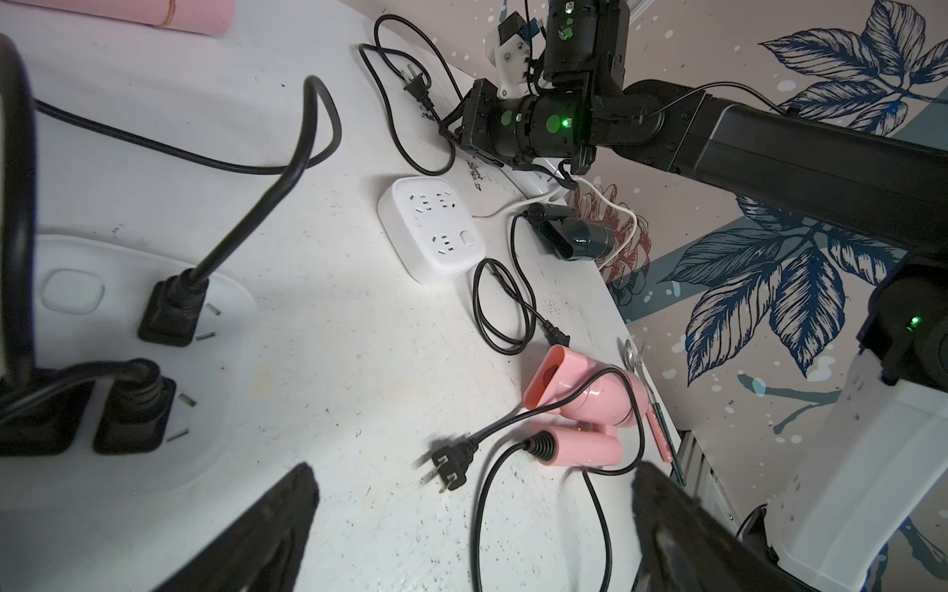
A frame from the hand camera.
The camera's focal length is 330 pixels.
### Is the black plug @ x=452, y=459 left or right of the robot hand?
left

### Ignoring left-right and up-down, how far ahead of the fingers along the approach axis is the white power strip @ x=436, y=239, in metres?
0.231

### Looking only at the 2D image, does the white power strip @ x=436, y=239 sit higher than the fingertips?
yes

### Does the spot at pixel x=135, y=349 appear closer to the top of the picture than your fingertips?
yes

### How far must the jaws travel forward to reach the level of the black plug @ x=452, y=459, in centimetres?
10.0

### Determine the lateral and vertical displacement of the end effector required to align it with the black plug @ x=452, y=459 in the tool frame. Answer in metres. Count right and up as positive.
[-0.014, -0.122]

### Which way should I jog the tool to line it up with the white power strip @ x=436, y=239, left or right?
left

